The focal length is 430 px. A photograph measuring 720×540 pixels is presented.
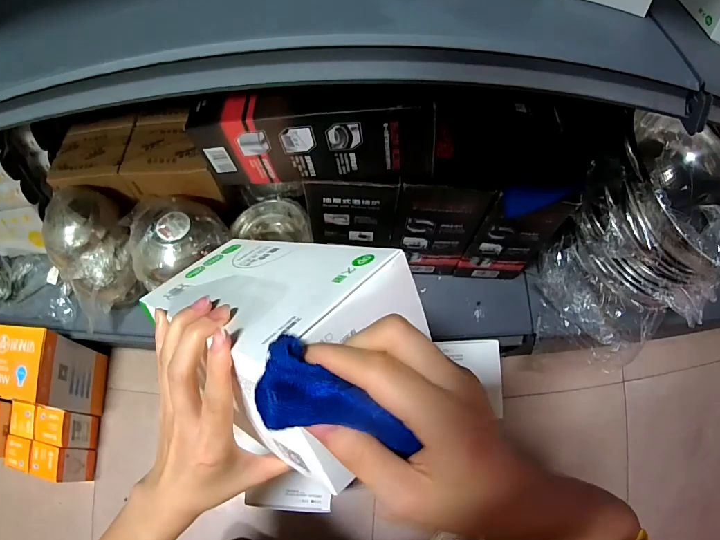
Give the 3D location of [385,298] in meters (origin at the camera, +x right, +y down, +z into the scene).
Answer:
(0.014, 0.015, 0.227)

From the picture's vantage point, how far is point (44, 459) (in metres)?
0.49

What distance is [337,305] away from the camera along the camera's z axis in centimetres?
20.6

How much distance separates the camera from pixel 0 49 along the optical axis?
0.21 meters

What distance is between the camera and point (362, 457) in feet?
0.52

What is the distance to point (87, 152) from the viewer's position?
0.49 meters

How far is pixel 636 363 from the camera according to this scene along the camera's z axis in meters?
0.73

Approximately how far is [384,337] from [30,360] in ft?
1.91

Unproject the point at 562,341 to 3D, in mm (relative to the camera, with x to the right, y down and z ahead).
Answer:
(304, 106, 579)

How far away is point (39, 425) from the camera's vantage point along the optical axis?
51.3 centimetres

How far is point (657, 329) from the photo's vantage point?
1.743ft

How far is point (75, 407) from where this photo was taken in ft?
1.83

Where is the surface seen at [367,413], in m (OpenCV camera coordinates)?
(0.004, 0.054, 0.155)

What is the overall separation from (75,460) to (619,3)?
2.993 ft
